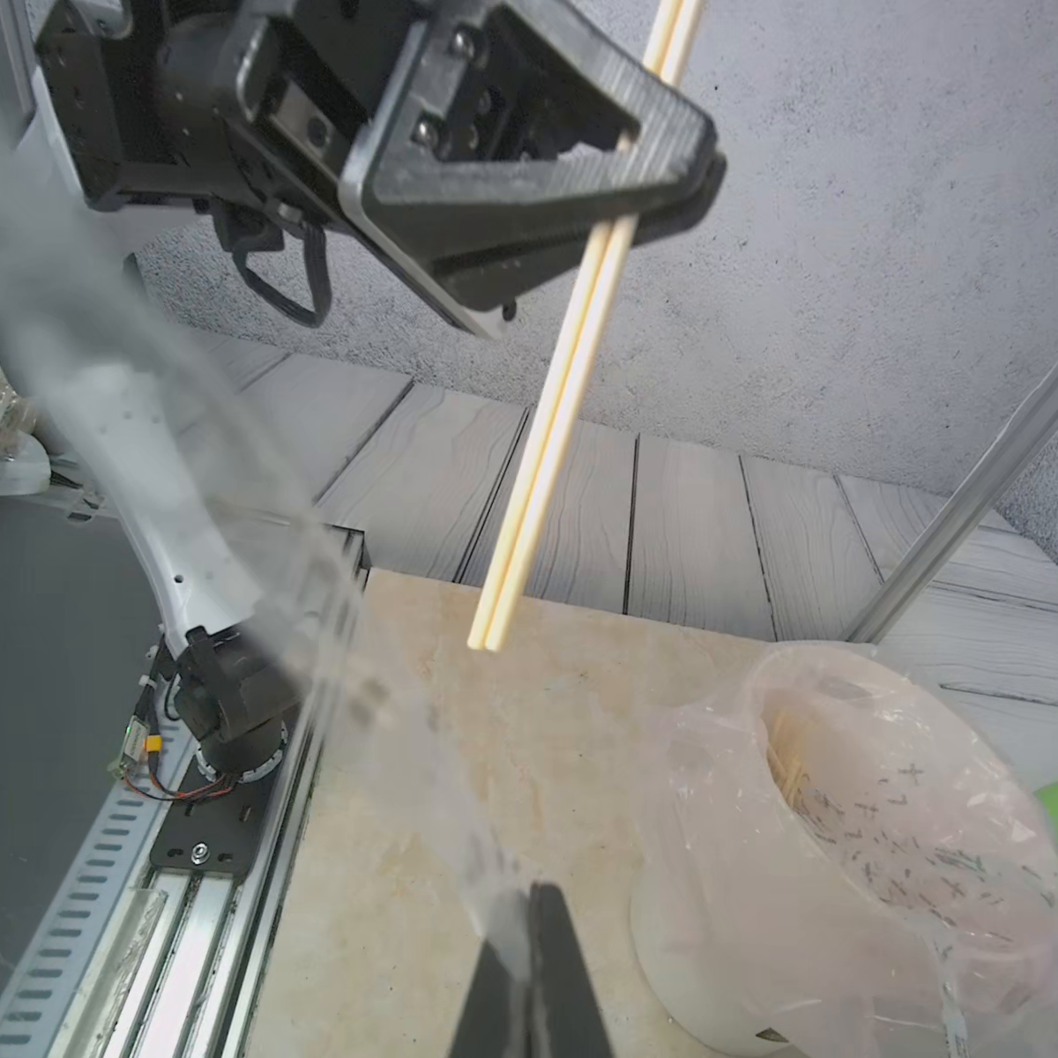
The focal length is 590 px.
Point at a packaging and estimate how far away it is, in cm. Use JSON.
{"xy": [853, 920], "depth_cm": 29.3}
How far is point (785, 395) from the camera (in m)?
0.63
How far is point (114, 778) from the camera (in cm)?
46.0
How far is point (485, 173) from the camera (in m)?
0.14
